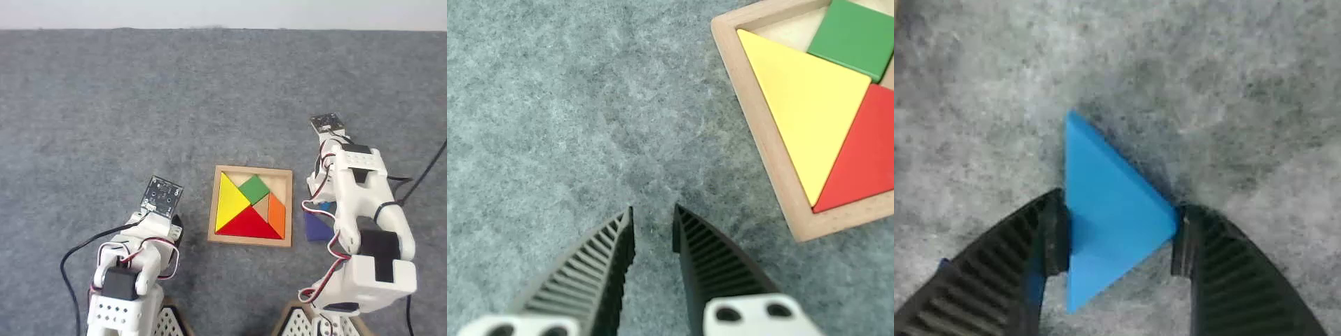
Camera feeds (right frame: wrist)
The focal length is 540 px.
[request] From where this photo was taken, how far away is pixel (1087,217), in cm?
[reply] 11.3 cm, roughly.
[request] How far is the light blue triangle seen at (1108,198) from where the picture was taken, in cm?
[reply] 11.0 cm from the camera.
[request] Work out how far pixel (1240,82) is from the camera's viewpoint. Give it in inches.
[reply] 4.2 in or so.
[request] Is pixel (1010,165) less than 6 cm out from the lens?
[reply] No.
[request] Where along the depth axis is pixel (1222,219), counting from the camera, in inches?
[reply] I'd say 4.5 in.
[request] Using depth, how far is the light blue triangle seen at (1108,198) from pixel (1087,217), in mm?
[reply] I'd say 7 mm.
